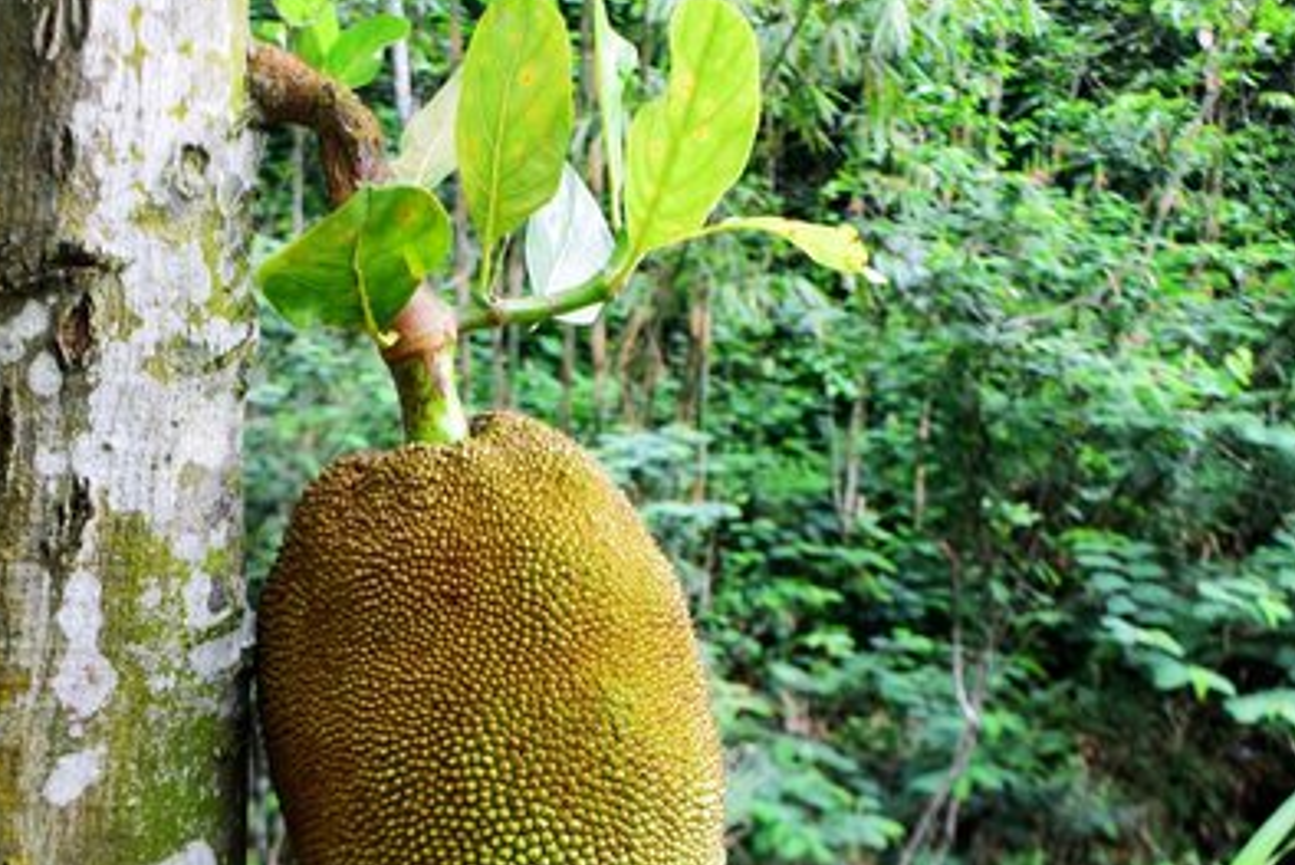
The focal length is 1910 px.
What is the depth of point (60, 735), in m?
0.864
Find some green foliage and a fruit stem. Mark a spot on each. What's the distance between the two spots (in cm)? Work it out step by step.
Green foliage: pixel (691, 126), depth ≈ 93.3 cm
Fruit stem: pixel (428, 370), depth ≈ 102.0 cm
Difference across the image ≈ 17.4 cm
Depth difference = 102.0 - 93.3 = 8.7 cm
Distance = sqrt(difference across the image^2 + depth difference^2) = sqrt(17.4^2 + 8.7^2) = 19.5 cm
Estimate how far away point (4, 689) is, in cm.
85.8
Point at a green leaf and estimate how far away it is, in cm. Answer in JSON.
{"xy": [514, 113], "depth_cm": 92.7}
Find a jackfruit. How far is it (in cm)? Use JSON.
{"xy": [494, 744], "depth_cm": 94.7}
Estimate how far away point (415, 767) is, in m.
0.940
